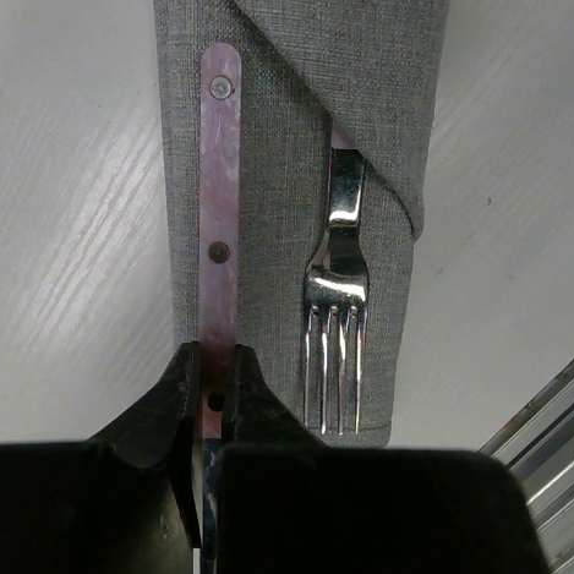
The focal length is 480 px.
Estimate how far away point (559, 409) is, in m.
0.212
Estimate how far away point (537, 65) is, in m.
0.158
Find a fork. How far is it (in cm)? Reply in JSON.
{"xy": [337, 272], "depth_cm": 16.7}
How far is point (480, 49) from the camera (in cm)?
15.6
